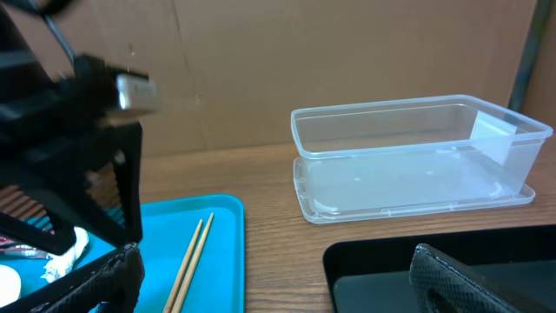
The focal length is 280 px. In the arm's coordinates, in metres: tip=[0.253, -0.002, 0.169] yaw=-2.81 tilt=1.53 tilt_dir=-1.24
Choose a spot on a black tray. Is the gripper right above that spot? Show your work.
Black tray: pixel (510, 253)
Spot straight below the gripper: below the picture
Offset right in the picture ≈ 0.234 m
Offset up in the picture ≈ 0.150 m
Picture right, in the arm's axes = (cos(yaw), sin(yaw)) = (cos(-2.81), sin(-2.81)) = (-0.946, -0.326)
Picture up, in the arm's axes = (-sin(yaw), cos(yaw)) = (0.326, -0.946)
Move = offset right * picture right + offset up * picture up = 0.234 * (-0.946, -0.326) + 0.150 * (0.326, -0.946) = (-0.172, -0.218) m
Target = tip + move = (0.253, -0.002) + (-0.172, -0.218) = (0.081, -0.220) m
Distance to move = sqrt((-0.172)^2 + (-0.218)^2) = 0.278 m
Lined up (within 0.02 m)? 0.278 >= 0.02, so no
